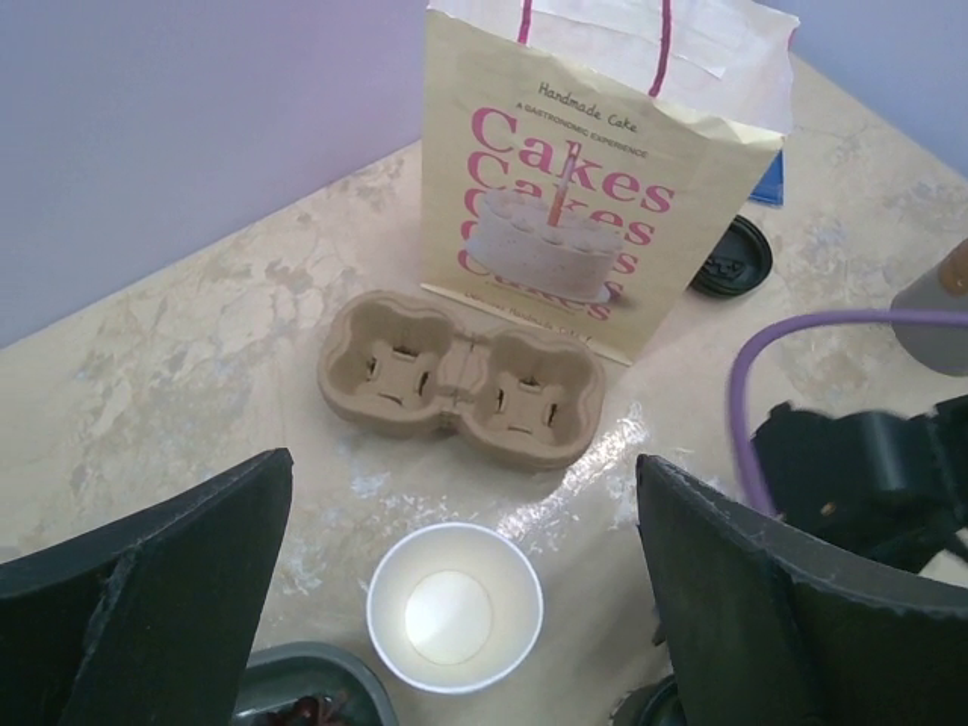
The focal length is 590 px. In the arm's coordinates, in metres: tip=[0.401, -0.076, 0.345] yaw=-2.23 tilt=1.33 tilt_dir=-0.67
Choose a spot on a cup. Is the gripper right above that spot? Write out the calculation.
Cup: at (456, 604)
Spot straight below the gripper: (460, 598)
Error right in the image: about -0.003 m
Error up in the image: about -0.004 m
Image right, in the arm's axes = (cos(yaw), sin(yaw)) = (cos(-2.23), sin(-2.23)) = (-0.612, -0.790)
Image up, in the arm's axes = (-sin(yaw), cos(yaw)) = (0.790, -0.612)
Move = error right * image right + error up * image up = -0.003 * (-0.612, -0.790) + (-0.004) * (0.790, -0.612) = (-0.001, 0.005) m
Goal = tip + move = (0.401, -0.076) + (-0.001, 0.005) = (0.400, -0.071) m
Distance to move = sqrt((-0.001)^2 + 0.005^2) = 0.005 m
Lined up (within 0.02 m)? 0.005 < 0.02, so yes
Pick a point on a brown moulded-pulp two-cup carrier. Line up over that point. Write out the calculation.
Brown moulded-pulp two-cup carrier: at (404, 371)
Spot straight below the gripper: (460, 598)
Error right in the image: about -0.050 m
Error up in the image: about 0.179 m
Image right, in the arm's axes = (cos(yaw), sin(yaw)) = (cos(-2.23), sin(-2.23)) = (-0.612, -0.790)
Image up, in the arm's axes = (-sin(yaw), cos(yaw)) = (0.790, -0.612)
Move = error right * image right + error up * image up = -0.050 * (-0.612, -0.790) + 0.179 * (0.790, -0.612) = (0.172, -0.070) m
Goal = tip + move = (0.401, -0.076) + (0.172, -0.070) = (0.573, -0.146) m
Distance to move = sqrt(0.172^2 + (-0.070)^2) = 0.186 m
Already lined up (within 0.02 m)? 0.186 >= 0.02, so no
